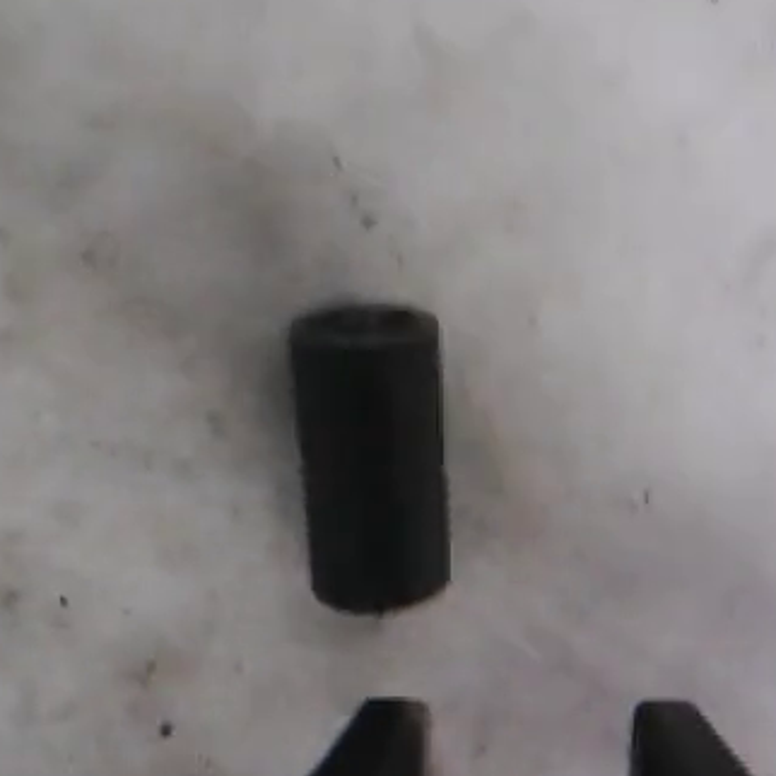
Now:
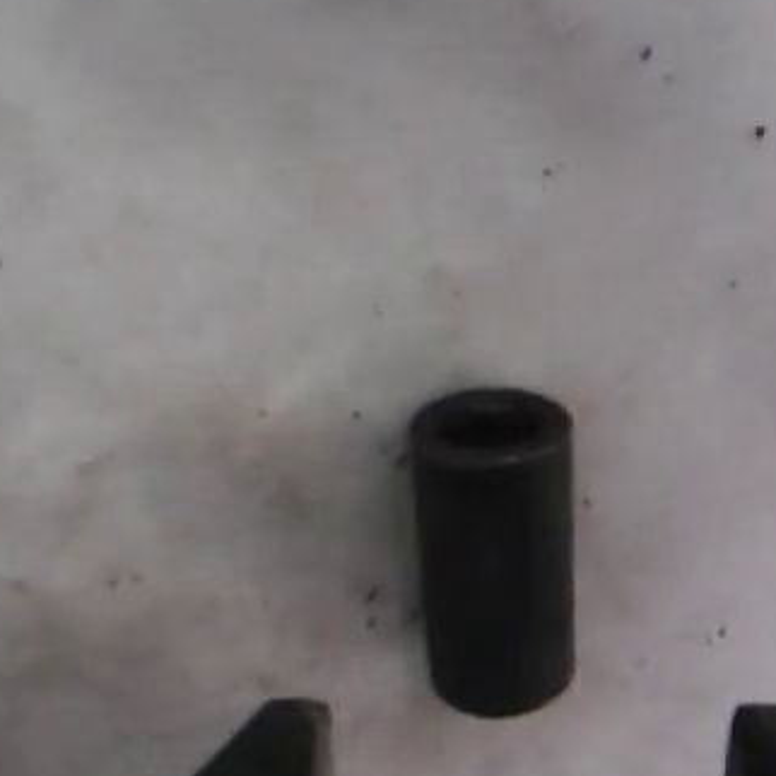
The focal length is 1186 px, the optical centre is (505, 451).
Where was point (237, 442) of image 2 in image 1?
[225, 130]
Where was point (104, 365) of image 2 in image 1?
[114, 12]
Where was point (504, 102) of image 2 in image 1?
out of view
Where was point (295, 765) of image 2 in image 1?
on the gripper
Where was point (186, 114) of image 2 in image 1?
out of view
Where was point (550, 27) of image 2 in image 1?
out of view
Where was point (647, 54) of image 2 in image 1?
out of view
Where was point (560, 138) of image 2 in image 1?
out of view
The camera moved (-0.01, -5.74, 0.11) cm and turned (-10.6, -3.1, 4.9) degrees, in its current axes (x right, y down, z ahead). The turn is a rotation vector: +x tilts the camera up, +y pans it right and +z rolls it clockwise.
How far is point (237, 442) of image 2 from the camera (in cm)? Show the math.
Match in image 1: (225, 130)
Lens distortion: small
Without the rotation = (225, 130) rotated by (10.6, 3.1, -4.9) degrees = (238, -90)
Parallax in y = -90 - 442 = -532 px
Pixels from centre = -90 - 451 = -541 px
Depth = (focal length * move down - pixels from centre * move ahead) / parallax = (1186 * (-5.74) - (-541) * 0.11) / (-532) = (-6807.64 - (-59.51)) / (-532) = -6748.13 / (-532) = 12.7 cm
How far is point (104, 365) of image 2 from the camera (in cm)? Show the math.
Match in image 1: (114, 12)
Lens distortion: small
Without the rotation = (114, 12) rotated by (10.6, 3.1, -4.9) degrees = (105, -211)
Parallax in y = -211 - 365 = -576 px
Pixels from centre = -211 - 451 = -662 px
Depth = (focal length * move down - pixels from centre * move ahead) / parallax = (1186 * (-5.74) - (-662) * 0.11) / (-576) = (-6807.64 - (-72.82)) / (-576) = -6734.82 / (-576) = 11.7 cm
